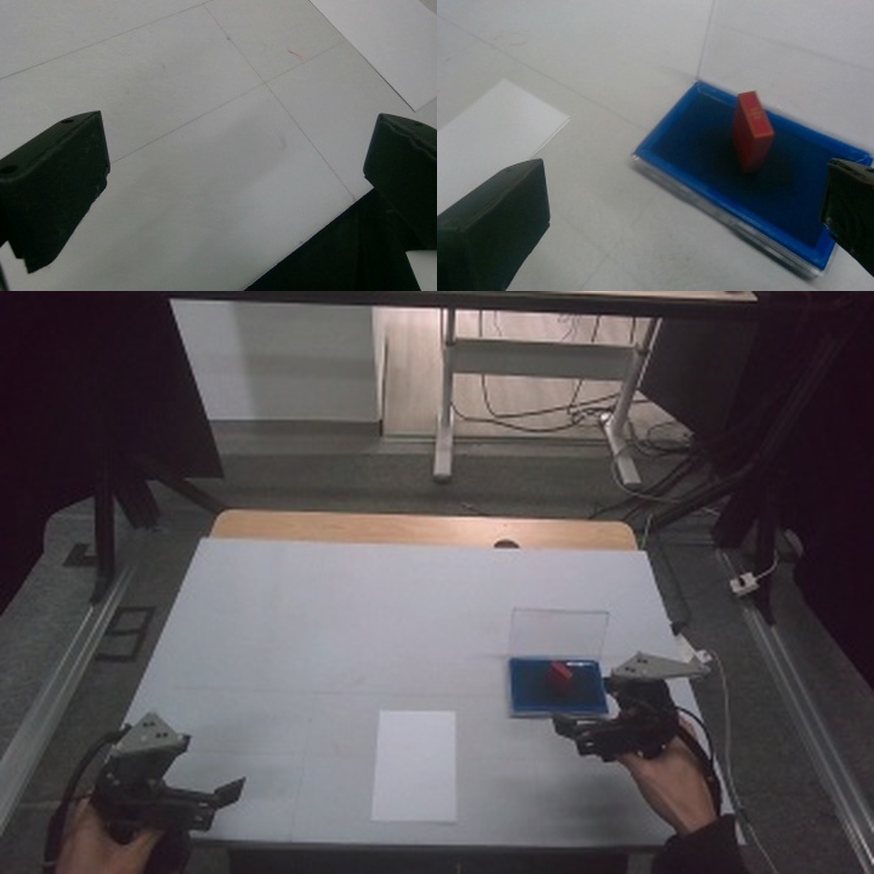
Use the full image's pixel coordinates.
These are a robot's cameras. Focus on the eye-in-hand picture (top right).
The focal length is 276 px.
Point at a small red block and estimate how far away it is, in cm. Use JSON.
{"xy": [751, 129], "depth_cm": 14.5}
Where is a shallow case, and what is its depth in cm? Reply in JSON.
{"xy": [707, 184], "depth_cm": 17.8}
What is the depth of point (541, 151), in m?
0.229
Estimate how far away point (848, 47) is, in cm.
24.5
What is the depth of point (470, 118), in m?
0.262
